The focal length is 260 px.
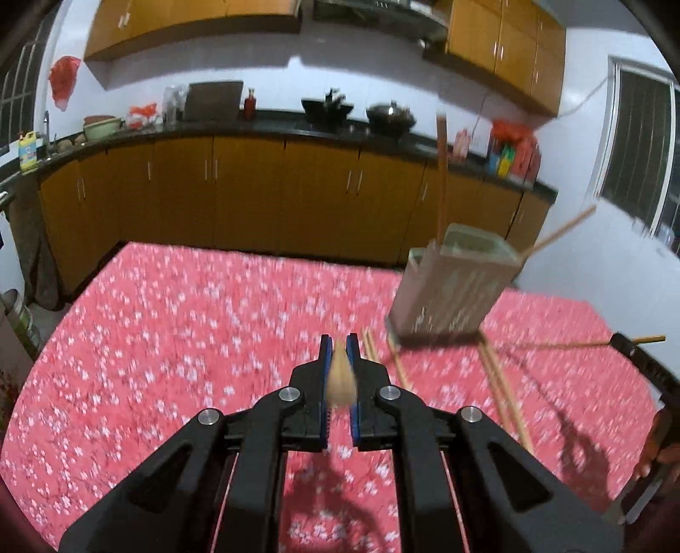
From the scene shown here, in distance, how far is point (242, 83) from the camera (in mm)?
1333

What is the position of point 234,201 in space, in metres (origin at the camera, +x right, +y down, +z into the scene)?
(-0.565, -0.403, 1.300)

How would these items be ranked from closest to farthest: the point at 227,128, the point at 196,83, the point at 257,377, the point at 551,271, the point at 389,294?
the point at 257,377
the point at 389,294
the point at 227,128
the point at 196,83
the point at 551,271

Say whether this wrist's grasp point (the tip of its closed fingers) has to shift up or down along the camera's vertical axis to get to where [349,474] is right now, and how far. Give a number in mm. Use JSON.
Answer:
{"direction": "down", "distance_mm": 135}

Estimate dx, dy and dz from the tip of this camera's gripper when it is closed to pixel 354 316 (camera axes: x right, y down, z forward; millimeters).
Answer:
(20, 19, 217)

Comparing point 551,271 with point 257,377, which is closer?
point 257,377

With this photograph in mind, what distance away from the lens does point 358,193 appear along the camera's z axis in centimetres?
136.0

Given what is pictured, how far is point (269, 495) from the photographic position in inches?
1.52

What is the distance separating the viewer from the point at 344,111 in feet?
4.199

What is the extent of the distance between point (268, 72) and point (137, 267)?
1702 mm

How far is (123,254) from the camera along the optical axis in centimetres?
34.8

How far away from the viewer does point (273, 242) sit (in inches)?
58.03

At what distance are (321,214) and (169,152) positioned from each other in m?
0.938

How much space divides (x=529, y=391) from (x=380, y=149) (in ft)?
4.130

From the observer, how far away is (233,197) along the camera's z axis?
1284 millimetres

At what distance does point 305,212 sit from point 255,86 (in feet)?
3.341

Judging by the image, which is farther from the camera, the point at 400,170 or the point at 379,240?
the point at 379,240

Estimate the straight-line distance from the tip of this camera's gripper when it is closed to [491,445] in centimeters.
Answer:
9.1

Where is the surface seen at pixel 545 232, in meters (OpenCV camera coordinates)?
(1.619, -0.346, 1.566)

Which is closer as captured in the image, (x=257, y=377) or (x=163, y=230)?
(x=257, y=377)

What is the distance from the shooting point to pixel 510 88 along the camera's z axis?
1236 mm

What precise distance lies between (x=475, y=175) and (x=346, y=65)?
113.6cm

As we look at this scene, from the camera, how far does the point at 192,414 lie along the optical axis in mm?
190

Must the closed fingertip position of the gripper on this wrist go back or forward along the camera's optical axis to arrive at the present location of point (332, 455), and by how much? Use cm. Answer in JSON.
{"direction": "forward", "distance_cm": 6.0}

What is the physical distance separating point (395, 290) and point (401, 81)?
70.42 inches

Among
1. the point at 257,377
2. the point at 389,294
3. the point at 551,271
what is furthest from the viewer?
the point at 551,271

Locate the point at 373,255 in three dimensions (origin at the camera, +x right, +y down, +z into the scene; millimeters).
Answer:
(212, -130, 1602)
